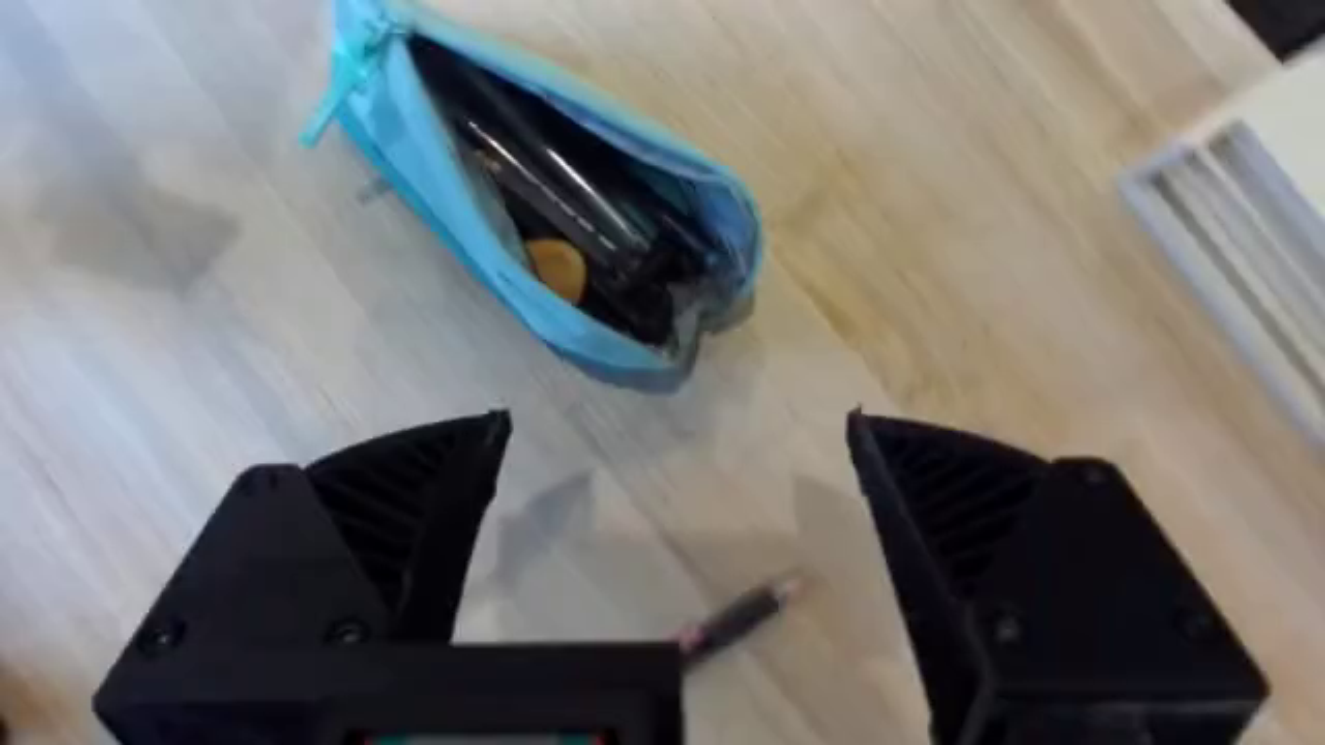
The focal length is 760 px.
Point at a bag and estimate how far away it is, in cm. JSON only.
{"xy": [379, 102], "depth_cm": 32.5}
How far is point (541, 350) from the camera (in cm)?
37.6
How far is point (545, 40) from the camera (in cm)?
40.4
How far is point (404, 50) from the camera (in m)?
0.297
